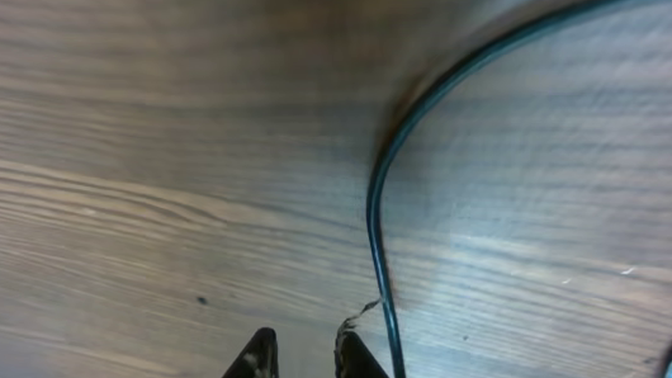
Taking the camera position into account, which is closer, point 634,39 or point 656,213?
point 634,39

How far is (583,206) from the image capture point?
0.143 meters

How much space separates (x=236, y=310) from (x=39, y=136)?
12.9 cm

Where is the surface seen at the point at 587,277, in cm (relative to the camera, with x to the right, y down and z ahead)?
(9.5, 3.4, 16.0)

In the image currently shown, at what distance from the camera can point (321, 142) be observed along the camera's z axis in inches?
5.93

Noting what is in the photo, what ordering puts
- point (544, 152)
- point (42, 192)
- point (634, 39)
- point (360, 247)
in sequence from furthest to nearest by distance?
1. point (42, 192)
2. point (360, 247)
3. point (544, 152)
4. point (634, 39)

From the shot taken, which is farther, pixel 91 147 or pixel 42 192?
pixel 42 192

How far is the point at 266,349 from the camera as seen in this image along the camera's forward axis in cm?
8.0

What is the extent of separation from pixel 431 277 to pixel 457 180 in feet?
0.163

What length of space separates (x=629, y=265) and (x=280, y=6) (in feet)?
0.493

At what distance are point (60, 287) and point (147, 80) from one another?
182 mm

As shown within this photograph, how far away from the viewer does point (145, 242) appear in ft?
0.679

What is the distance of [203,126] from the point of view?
158 mm

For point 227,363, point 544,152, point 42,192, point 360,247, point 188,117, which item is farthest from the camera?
point 227,363

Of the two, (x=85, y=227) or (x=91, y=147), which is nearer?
(x=91, y=147)

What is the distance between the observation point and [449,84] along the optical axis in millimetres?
129

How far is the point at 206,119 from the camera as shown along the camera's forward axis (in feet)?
0.510

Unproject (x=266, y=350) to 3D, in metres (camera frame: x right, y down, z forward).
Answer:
(-0.014, 0.032, 0.080)

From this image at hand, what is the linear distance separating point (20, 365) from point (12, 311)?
0.343 ft

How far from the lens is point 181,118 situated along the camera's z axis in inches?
6.19

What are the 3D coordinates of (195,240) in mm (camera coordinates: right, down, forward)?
(-69, 25, 197)

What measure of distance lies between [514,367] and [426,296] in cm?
6.1

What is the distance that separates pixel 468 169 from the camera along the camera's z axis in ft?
0.474
